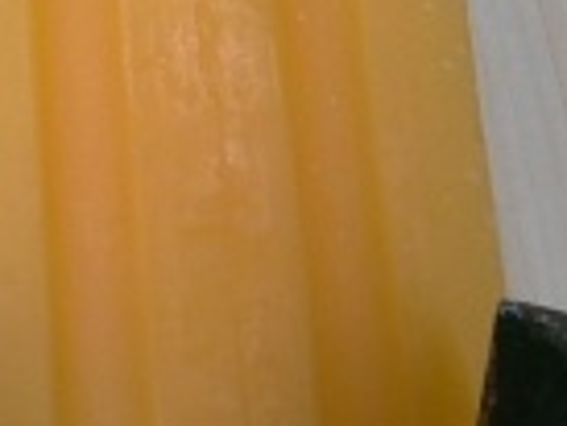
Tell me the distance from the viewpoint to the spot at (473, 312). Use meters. About 0.102 m
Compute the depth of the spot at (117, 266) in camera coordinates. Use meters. About 0.104 m
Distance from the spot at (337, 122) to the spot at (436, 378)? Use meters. About 0.036 m
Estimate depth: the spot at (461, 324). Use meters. About 0.101 m
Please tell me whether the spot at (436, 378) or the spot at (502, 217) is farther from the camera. The spot at (502, 217)
